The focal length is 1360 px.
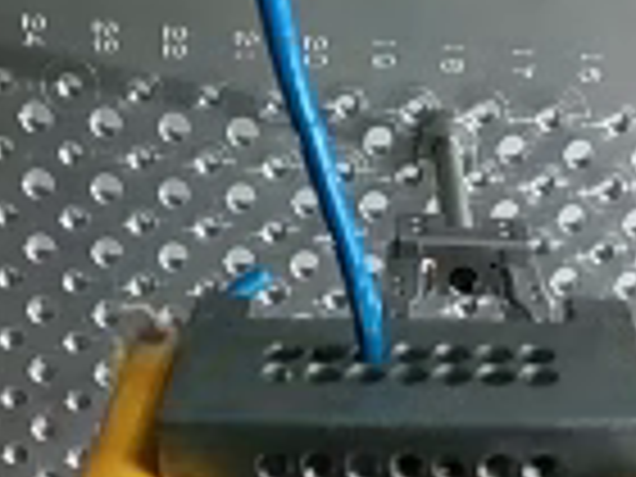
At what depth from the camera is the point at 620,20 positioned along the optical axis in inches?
16.41

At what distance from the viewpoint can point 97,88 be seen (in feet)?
1.427

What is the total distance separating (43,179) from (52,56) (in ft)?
0.133

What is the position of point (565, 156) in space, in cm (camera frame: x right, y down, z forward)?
(7.8, -2.6, 43.0)

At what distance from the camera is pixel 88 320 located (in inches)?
18.04

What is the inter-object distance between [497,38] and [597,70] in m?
0.033

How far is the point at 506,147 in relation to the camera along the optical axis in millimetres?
432

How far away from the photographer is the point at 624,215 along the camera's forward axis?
43.5 cm

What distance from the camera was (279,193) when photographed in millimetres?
442

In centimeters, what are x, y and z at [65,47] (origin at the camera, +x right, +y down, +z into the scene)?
(-7.7, -5.8, 43.2)

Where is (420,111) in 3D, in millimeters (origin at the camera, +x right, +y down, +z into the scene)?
(32, -40, 431)

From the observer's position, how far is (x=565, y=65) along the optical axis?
42.2 cm

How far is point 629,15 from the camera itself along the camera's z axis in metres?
0.416

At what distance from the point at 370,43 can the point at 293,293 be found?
0.086 m

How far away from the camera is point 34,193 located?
1.470ft

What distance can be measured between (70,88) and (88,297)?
0.225 feet
